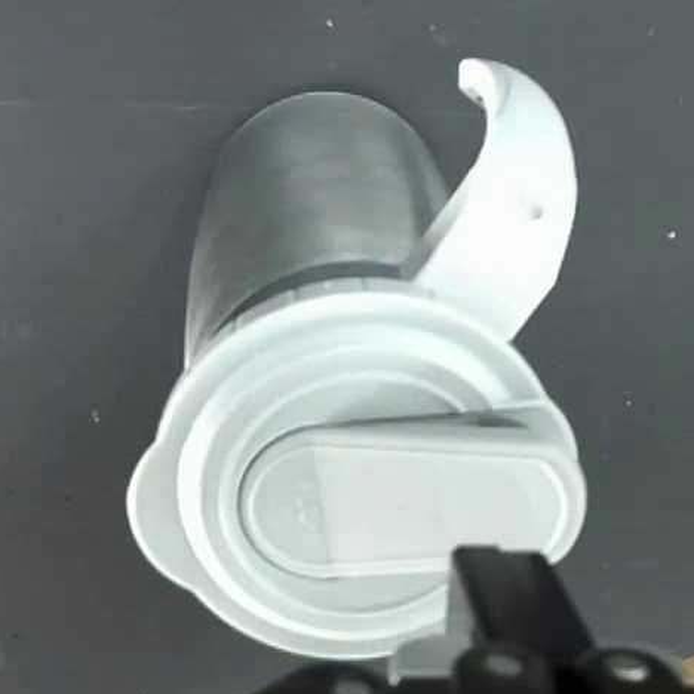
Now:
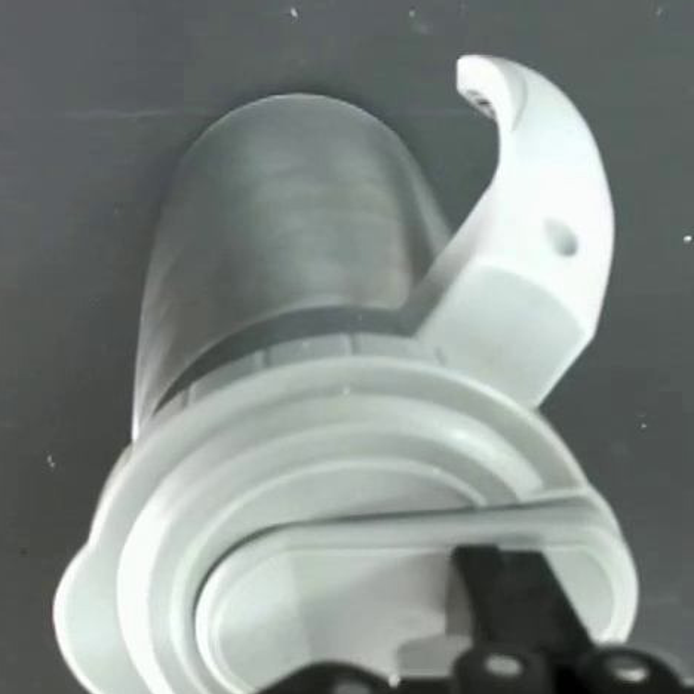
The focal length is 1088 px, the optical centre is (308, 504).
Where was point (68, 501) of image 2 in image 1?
[111, 451]
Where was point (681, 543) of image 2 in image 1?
[661, 511]
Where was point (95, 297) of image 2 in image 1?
[142, 268]
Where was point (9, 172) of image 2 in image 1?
[72, 155]
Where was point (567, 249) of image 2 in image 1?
[535, 213]
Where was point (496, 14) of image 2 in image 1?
[509, 29]
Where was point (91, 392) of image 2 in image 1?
[134, 354]
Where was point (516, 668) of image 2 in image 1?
on the gripper
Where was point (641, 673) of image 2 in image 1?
on the gripper
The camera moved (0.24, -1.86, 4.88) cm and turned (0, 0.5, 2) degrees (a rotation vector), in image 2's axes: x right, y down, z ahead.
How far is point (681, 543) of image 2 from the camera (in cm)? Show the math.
In image 1: (661, 511)
Lens distortion: small
Corrected for the turn = (661, 511) rotated by (0, -0.5, -2) degrees = (651, 499)
Shift in y = 499 - 543 = -44 px
Pixels from centre = 499 - 504 = -5 px
Depth = (focal length * move down - pixels from centre * move ahead) / shift = (1088 * (-1.86) - (-5) * 4.88) / (-44) = (-2023.68 - (-24.4)) / (-44) = -1999.28 / (-44) = 45.4 cm
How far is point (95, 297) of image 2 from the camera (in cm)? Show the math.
In image 1: (142, 268)
Lens distortion: small
Corrected for the turn = (142, 268) rotated by (0, -0.5, -2) degrees = (124, 274)
Shift in x = 124 - 95 = 29 px
Pixels from centre = 124 - 308 = -184 px
Depth = (focal length * move right - pixels from centre * move ahead) / shift = (1088 * 0.24 - (-184) * 4.88) / 29 = (261.12 - (-897.92)) / 29 = 1159.04 / 29 = 40.0 cm
